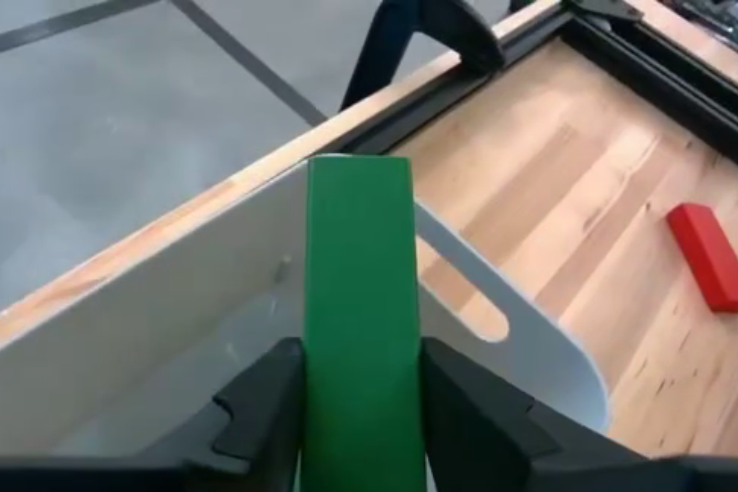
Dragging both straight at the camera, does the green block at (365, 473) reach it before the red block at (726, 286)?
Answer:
Yes
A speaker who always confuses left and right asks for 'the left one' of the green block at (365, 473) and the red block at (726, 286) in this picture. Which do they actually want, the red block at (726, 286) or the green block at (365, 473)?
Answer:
The red block
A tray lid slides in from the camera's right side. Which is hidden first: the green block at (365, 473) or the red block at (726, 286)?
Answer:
The red block
